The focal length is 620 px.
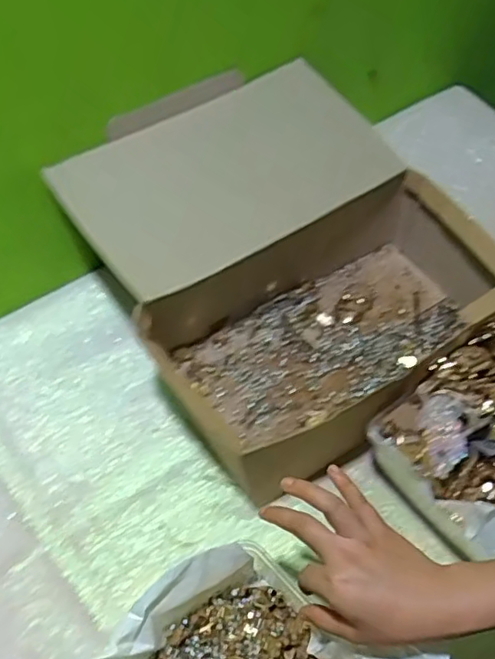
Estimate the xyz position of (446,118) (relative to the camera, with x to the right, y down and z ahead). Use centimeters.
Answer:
(26.0, -26.2, 83.9)

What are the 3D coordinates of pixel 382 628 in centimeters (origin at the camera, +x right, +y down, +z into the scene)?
(8.8, 19.5, 36.5)

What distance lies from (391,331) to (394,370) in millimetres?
57

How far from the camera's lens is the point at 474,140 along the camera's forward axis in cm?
82.9

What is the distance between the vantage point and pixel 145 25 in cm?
119.7

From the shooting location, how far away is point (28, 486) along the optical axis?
1.973 ft

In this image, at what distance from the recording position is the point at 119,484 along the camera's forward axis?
59.8 centimetres

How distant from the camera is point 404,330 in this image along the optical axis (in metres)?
0.671

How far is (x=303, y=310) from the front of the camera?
0.699 metres

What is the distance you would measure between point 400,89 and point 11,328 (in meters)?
0.943

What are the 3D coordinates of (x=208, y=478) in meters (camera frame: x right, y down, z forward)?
(-0.037, 0.145, 0.587)

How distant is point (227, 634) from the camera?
444 millimetres

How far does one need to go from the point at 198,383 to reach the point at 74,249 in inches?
8.72

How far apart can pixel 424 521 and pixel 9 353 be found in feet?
1.545

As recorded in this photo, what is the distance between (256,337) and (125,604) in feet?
1.005

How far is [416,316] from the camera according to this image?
26.87 inches

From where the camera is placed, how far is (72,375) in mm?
691
